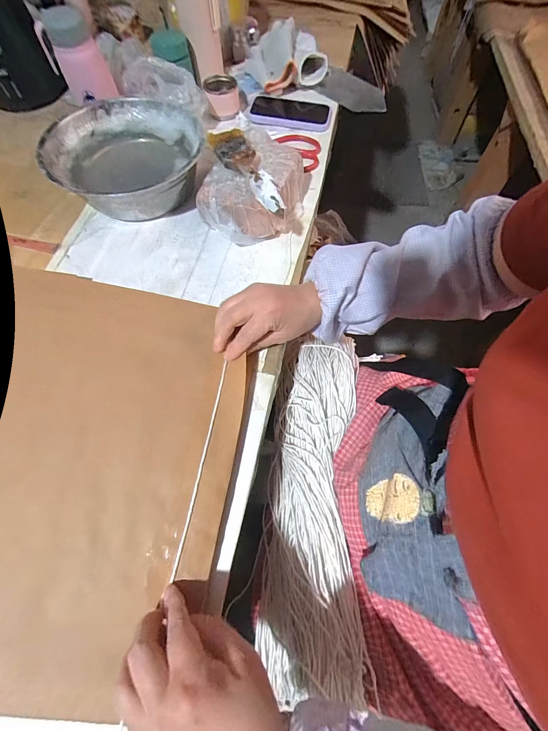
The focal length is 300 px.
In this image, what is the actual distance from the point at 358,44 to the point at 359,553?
45.74 inches

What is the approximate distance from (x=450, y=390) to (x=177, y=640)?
33.4 cm

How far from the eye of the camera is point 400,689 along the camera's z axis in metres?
0.28

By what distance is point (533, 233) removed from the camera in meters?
0.25

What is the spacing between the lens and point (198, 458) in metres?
0.29

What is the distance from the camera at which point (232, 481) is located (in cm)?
29.7

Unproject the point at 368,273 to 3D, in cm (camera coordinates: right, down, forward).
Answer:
(10.4, -10.2, 32.8)

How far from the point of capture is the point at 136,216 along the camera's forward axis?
1.473 feet

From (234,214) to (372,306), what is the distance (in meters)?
0.23

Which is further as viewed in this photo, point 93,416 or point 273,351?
point 273,351

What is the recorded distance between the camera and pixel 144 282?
16.40 inches

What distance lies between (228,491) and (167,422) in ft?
0.31

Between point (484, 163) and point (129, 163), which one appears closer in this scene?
point (129, 163)

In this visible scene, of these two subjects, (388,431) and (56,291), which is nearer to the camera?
(388,431)

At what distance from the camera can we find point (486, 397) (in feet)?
0.63

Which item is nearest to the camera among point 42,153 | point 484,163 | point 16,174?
point 42,153

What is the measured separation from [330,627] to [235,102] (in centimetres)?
81.5

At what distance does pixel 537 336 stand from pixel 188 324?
12.58 inches

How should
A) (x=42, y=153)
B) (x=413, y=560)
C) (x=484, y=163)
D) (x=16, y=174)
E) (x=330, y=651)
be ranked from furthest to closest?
(x=484, y=163) → (x=16, y=174) → (x=42, y=153) → (x=330, y=651) → (x=413, y=560)

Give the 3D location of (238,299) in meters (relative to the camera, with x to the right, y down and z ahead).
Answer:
(-0.038, -0.072, 0.320)

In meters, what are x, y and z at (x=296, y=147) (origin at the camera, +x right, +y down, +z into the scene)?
(0.041, -0.402, 0.546)

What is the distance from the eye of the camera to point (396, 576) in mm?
258

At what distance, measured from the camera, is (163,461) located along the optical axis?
0.29 meters
